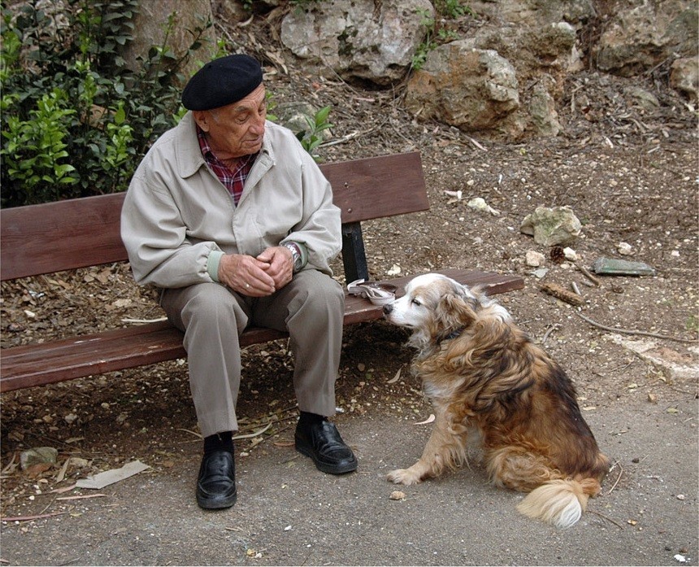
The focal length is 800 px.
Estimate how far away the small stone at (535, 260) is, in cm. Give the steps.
Edge pixels: (524, 258), (545, 258)
Physical size ≈ 15.2 cm
Apparent size = 545 - 524 = 21 px
Distance from the camera = focal length × physical size / apparent size = 800 × 15.2 / 21 = 579.0 cm
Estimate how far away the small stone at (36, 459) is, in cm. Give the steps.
Edge pixels: (20, 460), (57, 454)
Physical size ≈ 18.0 cm
Apparent size = √((57 - 20)² + (460 - 454)²) = 37 px
Distance from the camera = focal length × physical size / apparent size = 800 × 18.0 / 37 = 389.2 cm
